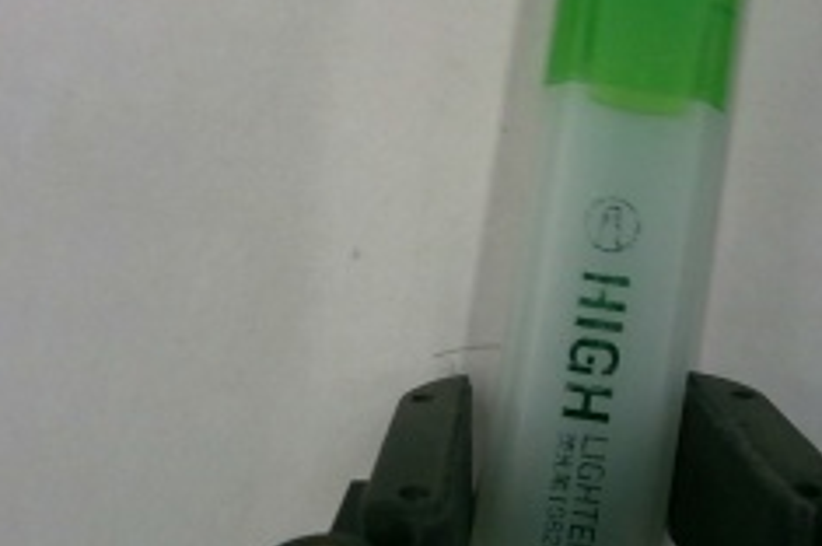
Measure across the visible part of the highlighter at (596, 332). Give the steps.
True span ≈ 2.3 cm
Endpoints: (513, 319), (692, 348)
Span in pixels = √((692 − 513)² + (348 − 319)²) = 181 px
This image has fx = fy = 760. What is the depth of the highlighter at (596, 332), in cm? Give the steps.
Distance = focal length × true span / span in pixels = 760 × 2.3 / 181 = 9.7 cm
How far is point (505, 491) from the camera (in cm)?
8.9
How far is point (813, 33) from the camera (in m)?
0.109
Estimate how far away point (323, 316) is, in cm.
11.2
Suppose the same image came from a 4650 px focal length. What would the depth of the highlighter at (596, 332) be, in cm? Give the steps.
Distance = focal length × true span / span in pixels = 4650 × 2.3 / 181 = 59.1 cm
